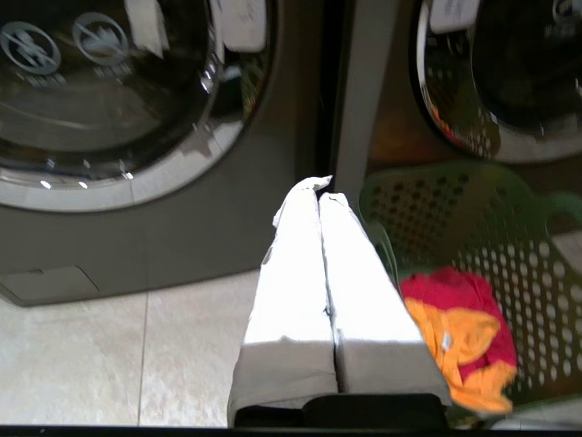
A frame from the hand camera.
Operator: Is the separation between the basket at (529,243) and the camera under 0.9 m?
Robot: Yes.
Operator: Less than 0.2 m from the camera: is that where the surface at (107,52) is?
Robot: No.
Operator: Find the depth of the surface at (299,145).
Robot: About 0.65 m.
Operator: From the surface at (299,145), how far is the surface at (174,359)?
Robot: About 0.49 m.
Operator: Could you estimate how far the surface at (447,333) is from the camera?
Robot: About 0.64 m.
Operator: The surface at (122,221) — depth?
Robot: About 0.67 m.
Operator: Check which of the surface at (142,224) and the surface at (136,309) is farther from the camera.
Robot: The surface at (136,309).
